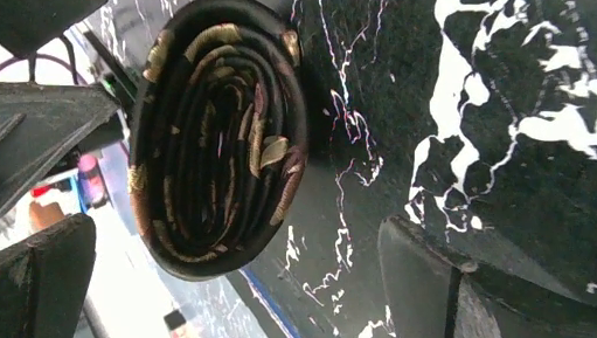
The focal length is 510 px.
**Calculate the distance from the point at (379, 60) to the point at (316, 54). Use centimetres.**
3.4 centimetres

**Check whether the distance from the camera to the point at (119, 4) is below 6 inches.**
no

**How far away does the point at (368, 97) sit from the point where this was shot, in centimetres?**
17.6 centimetres

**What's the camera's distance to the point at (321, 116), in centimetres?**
20.5 centimetres

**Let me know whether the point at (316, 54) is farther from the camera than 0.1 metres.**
yes

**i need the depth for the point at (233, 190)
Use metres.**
0.210 metres

